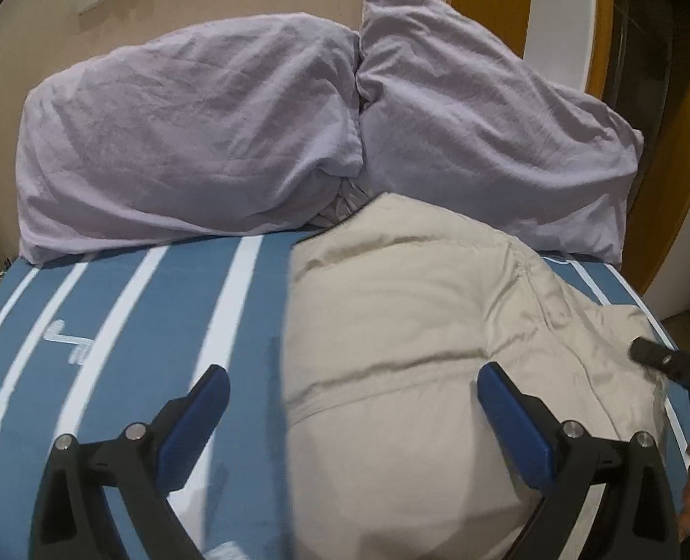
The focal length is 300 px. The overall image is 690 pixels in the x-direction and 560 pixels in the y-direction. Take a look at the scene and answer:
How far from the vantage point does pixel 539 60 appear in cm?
36.8

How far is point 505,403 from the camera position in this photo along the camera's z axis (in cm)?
8.4

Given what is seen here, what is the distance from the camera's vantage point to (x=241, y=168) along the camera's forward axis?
0.333 meters

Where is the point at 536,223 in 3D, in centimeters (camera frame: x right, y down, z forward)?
(28.8, -8.7, 38.3)

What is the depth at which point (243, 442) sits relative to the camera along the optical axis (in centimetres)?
18.7

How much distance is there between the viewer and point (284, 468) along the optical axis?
17.6 cm

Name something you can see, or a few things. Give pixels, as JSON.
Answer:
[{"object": "beige puffy jacket", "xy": [405, 337]}]

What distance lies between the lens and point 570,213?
38.9 cm

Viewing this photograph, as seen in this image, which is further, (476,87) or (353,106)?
(353,106)

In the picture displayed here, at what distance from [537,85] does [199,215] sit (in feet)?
1.732

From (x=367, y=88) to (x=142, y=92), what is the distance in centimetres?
29.7

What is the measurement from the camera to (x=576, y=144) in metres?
0.356

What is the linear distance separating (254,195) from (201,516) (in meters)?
0.344

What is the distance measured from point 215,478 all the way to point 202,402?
129 mm

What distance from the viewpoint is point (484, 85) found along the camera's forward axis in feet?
0.979

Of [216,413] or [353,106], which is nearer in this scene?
[216,413]

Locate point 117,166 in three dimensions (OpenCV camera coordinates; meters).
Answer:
(-0.297, -0.148, 0.287)

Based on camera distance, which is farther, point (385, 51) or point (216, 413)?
point (385, 51)
